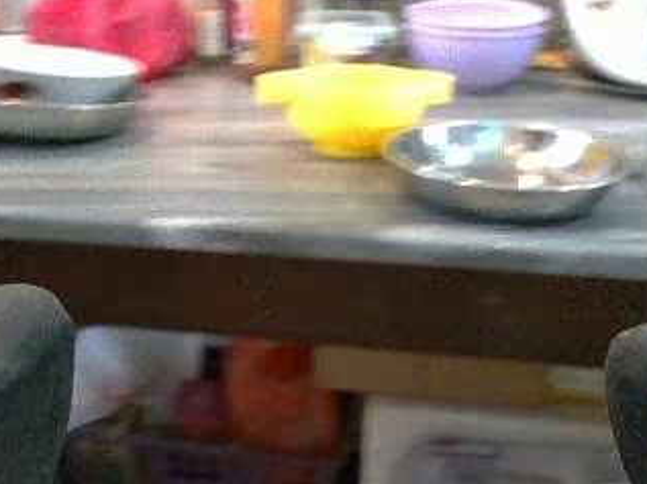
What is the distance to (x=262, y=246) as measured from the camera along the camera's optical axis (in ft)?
1.632

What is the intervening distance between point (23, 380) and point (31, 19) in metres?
0.895

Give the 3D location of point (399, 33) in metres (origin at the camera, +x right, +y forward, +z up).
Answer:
(0.076, 0.863, 0.212)

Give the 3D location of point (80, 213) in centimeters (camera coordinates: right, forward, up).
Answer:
(-15.1, 51.0, 1.8)

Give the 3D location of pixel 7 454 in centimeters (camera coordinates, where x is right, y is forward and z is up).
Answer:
(-3.0, 7.5, -2.0)

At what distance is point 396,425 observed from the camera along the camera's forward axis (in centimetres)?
106.0

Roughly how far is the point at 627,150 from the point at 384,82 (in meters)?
0.202

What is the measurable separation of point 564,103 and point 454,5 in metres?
0.171

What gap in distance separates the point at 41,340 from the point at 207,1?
2.971 feet

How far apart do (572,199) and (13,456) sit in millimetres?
457

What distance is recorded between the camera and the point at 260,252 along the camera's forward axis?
0.499m

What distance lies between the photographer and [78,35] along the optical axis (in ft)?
2.788

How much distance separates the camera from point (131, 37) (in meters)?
0.854

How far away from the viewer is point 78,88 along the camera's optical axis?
64.4 cm

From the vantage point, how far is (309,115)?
0.610 metres

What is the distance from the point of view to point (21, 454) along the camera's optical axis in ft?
0.260

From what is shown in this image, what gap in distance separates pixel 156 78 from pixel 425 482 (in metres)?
0.555

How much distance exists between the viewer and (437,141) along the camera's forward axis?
599mm
